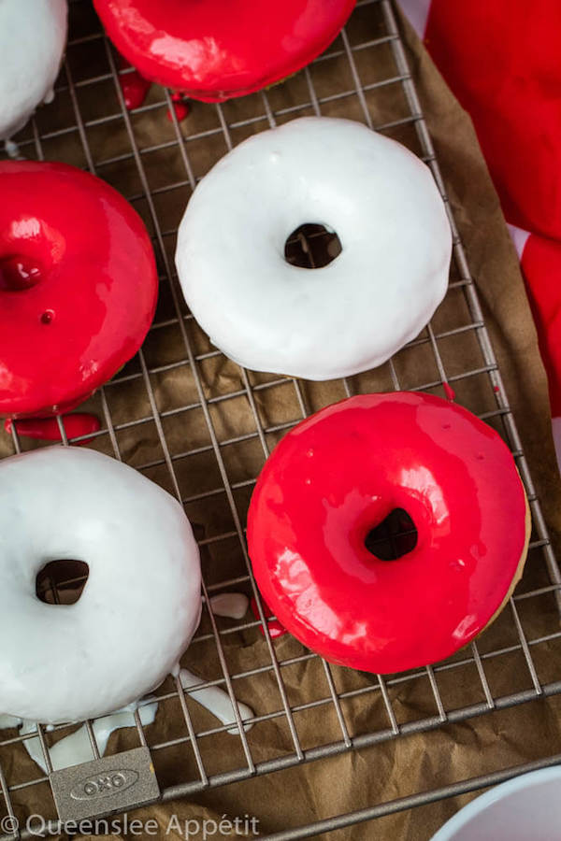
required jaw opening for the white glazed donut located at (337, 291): 8.6 centimeters
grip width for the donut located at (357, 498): 8.5 centimeters
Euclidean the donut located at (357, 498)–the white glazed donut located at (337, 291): 6.4 centimeters
